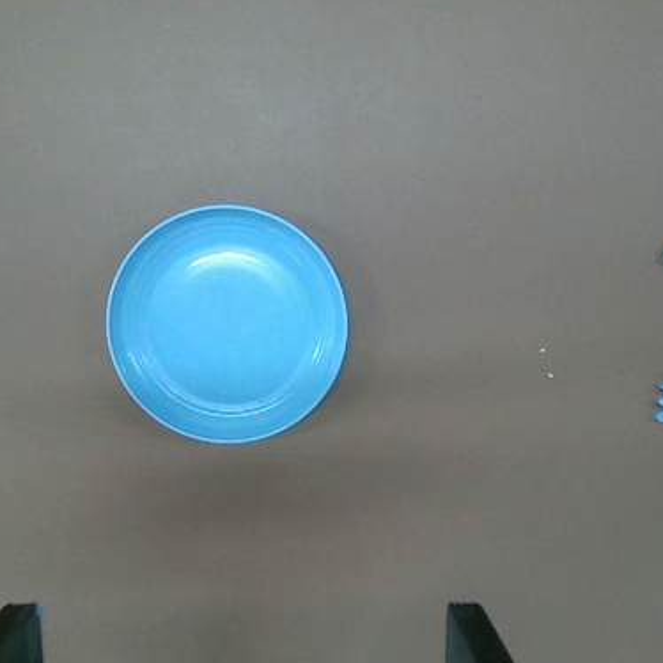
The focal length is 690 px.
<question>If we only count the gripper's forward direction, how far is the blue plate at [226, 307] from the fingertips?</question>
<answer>0.423 m</answer>
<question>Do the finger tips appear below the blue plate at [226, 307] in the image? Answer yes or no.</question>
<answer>yes</answer>
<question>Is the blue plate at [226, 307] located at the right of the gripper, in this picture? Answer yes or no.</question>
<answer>no</answer>
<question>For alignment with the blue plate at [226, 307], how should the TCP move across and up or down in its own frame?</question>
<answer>left: 0.044 m, then up: 0.069 m</answer>
